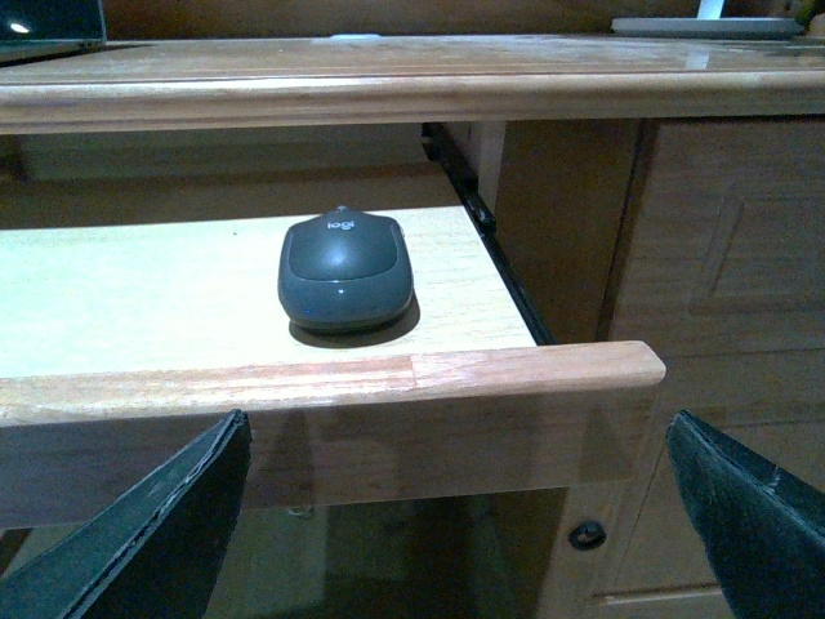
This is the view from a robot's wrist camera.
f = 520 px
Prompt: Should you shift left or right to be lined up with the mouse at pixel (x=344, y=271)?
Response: Left, as far as I can tell.

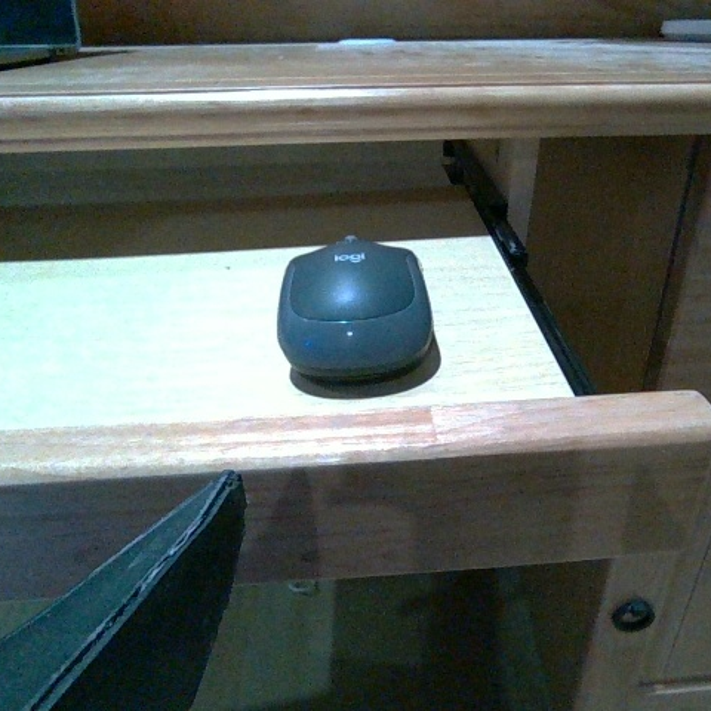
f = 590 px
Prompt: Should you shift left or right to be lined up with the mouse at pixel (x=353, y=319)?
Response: Left, as far as I can tell.

